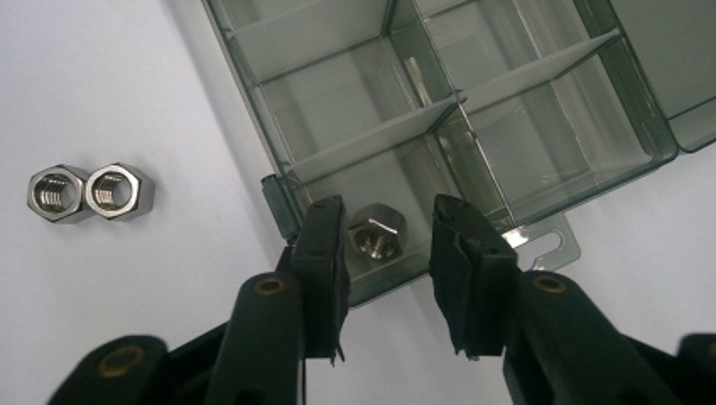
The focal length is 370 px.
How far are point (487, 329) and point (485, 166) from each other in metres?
0.062

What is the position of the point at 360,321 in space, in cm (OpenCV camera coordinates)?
(0.1, 5.1, 15.6)

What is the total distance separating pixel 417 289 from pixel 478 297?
3.45 inches

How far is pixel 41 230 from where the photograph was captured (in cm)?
15.1

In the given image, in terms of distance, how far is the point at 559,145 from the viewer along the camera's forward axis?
0.543 feet

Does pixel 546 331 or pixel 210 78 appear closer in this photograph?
pixel 546 331

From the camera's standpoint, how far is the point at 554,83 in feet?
0.548

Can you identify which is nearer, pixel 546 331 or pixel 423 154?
pixel 546 331

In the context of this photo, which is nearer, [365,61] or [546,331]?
[546,331]

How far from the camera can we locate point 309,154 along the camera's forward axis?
0.522 ft

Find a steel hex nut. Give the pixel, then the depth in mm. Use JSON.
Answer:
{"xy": [377, 235], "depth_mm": 150}

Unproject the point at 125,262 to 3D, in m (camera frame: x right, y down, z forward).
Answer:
(-0.096, 0.025, 0.152)

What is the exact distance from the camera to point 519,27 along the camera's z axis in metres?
0.168

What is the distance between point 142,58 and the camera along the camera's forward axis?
0.158 m

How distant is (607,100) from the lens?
0.167 m

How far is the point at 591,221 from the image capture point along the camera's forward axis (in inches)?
6.51

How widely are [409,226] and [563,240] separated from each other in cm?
5.9

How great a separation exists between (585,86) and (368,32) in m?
0.102
